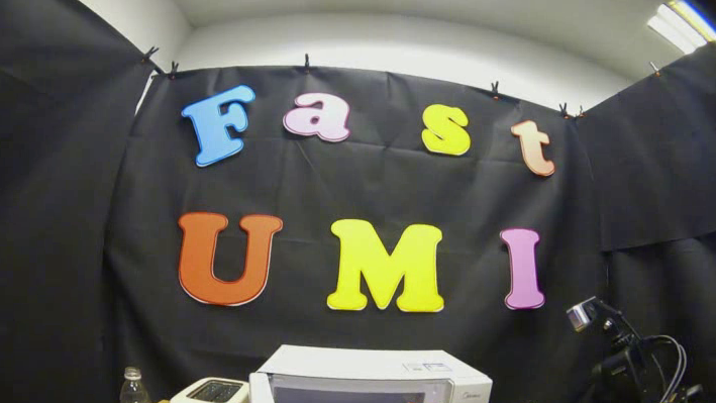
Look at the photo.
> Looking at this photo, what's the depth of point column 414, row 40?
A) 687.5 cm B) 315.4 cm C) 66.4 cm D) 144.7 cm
D)
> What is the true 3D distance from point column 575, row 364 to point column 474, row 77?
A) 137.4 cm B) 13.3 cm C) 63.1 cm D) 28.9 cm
A)
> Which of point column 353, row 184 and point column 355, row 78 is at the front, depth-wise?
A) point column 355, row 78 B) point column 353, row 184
B)
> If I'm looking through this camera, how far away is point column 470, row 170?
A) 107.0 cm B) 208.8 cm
A)
